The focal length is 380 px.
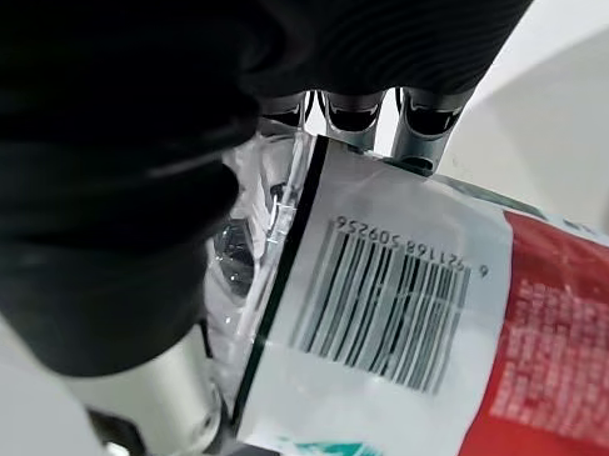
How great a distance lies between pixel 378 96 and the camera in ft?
0.345

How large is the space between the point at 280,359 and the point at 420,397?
0.031 metres

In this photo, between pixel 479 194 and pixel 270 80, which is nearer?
pixel 270 80

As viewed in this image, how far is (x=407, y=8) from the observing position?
0.182 feet

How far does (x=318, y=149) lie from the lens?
9.3 centimetres

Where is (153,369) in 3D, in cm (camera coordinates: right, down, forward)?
(-2.5, 2.4, 6.5)

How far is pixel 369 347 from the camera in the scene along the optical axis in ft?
0.264

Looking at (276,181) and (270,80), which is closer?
(270,80)

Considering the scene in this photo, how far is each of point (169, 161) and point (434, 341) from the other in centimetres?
6.4

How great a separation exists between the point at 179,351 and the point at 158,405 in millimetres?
11

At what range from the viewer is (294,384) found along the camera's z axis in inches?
3.25

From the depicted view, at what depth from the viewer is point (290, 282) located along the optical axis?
0.267 feet

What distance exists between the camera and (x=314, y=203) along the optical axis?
8.6 centimetres

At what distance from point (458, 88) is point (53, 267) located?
82 mm

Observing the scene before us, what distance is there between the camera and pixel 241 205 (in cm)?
8.7

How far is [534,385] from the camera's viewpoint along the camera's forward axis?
8.0 cm

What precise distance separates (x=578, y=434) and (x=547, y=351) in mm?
19

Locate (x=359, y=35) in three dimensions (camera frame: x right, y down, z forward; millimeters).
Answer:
(9, -32, 61)

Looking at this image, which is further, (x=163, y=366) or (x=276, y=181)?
(x=276, y=181)

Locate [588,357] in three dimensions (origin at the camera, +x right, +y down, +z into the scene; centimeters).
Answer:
(6.2, 2.9, 8.1)

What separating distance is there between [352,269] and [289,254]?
0.046 feet
